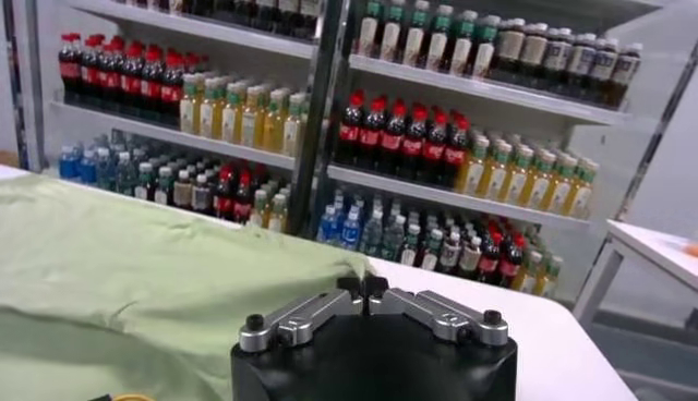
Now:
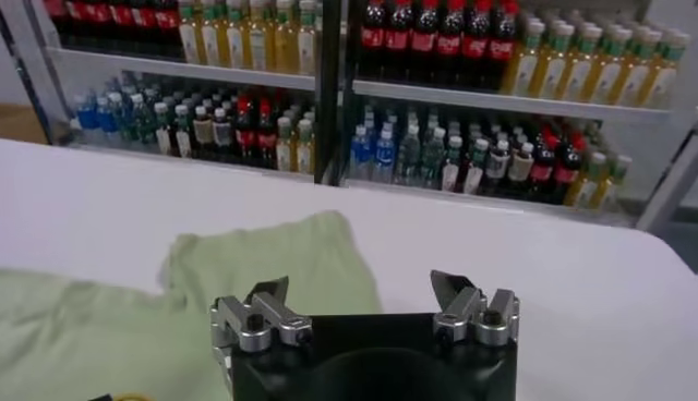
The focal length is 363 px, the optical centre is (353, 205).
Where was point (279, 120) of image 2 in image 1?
[256, 192]
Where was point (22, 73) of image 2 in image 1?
[18, 121]
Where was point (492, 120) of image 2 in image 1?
[447, 214]
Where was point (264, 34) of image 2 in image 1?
[255, 117]
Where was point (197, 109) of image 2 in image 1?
[181, 173]
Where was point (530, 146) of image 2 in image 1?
[478, 240]
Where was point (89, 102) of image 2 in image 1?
[75, 153]
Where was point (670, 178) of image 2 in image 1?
[592, 278]
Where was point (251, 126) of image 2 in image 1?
[229, 194]
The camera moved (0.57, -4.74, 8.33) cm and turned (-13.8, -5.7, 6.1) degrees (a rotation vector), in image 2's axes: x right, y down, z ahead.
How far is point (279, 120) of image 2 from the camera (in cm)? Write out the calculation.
In image 1: (256, 192)
Lens distortion: small
With the camera's turn undone = (256, 192) rotated by (13.8, 5.7, -6.1) degrees = (286, 112)
Parallax in y = 112 - 120 = -8 px, too small to triangulate
Depth by eye ≈ 118.2 cm
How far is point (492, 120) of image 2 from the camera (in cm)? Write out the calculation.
In image 1: (447, 214)
Lens distortion: small
With the camera's turn undone = (447, 214) rotated by (13.8, 5.7, -6.1) degrees = (486, 111)
Parallax in y = 111 - 120 = -9 px, too small to triangulate
Depth by eye ≈ 126.0 cm
